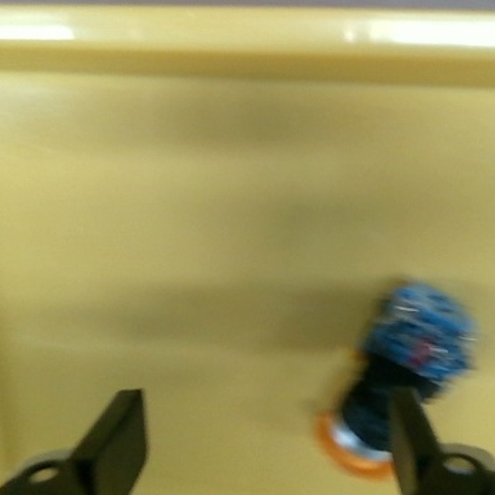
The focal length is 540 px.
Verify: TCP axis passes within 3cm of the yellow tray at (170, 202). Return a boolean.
false
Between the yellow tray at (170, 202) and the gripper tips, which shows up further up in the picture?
the yellow tray at (170, 202)
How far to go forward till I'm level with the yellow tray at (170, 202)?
71mm
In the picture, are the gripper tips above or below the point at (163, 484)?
above
